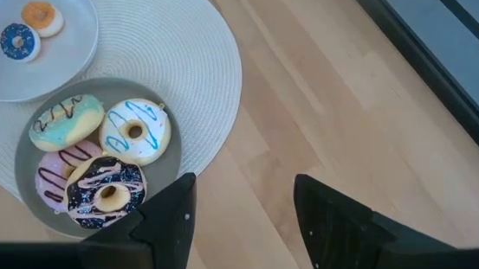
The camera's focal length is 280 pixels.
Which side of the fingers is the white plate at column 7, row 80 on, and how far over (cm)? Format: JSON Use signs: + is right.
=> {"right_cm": -29.4}
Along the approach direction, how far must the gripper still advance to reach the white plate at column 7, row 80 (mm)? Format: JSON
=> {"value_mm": 278}
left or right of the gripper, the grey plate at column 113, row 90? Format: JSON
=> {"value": "left"}
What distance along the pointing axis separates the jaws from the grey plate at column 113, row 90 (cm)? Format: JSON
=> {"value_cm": 27.3}
